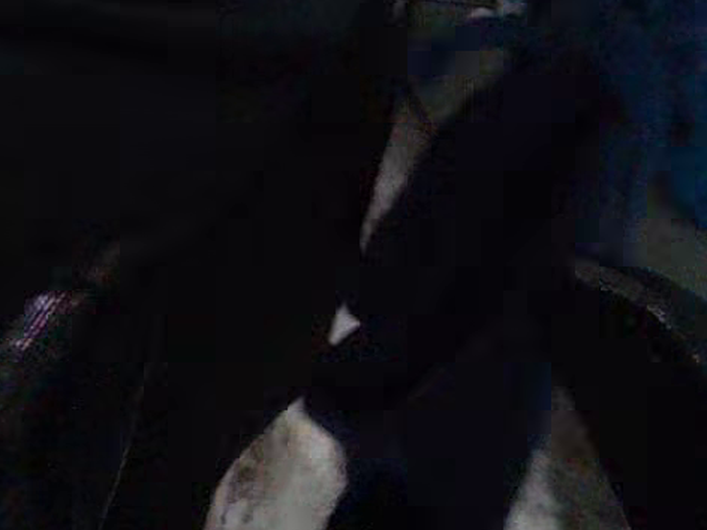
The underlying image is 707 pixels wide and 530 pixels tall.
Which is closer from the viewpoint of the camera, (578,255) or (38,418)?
(38,418)

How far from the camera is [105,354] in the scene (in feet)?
0.239

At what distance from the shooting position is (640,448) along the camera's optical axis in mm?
76

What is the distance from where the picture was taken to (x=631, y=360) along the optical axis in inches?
3.04

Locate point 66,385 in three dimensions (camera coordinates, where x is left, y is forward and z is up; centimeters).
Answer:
(3.0, 6.3, -1.3)

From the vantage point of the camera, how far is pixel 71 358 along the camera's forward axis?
0.064 m

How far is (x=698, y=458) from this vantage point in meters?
0.069

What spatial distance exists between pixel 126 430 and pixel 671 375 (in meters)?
0.068

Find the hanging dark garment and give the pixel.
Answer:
(477,258)

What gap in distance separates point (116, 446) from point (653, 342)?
0.067 metres

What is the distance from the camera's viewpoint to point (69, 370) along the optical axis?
0.063 m

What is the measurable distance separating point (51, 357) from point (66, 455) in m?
0.011

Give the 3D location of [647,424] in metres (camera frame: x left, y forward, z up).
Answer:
(-0.035, 0.075, -0.019)

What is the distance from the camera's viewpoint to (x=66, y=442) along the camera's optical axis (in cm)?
6.3

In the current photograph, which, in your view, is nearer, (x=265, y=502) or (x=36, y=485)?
(x=36, y=485)

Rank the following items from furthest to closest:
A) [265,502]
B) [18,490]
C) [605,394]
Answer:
[265,502] → [605,394] → [18,490]

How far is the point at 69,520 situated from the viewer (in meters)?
0.065
